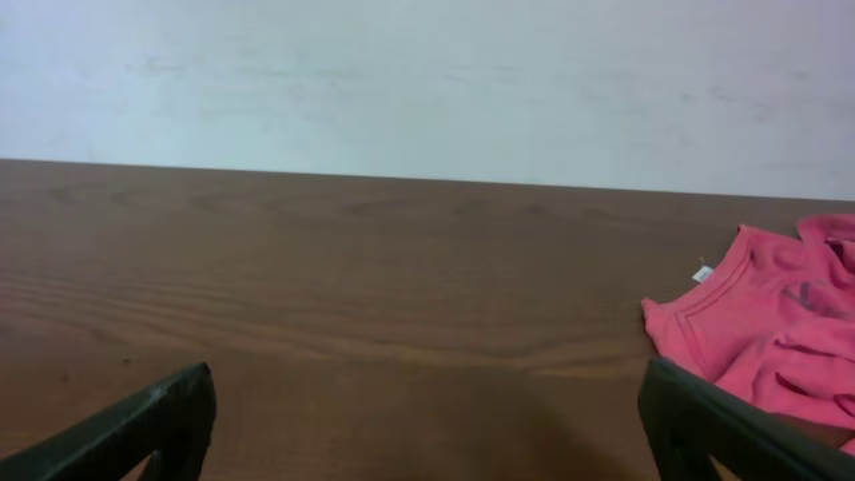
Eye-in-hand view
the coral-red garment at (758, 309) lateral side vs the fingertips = right
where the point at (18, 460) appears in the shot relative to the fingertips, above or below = below
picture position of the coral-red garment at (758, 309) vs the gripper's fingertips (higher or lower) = higher
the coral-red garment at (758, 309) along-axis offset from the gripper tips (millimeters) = 240
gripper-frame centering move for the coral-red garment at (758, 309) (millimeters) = right: 285, down: 136
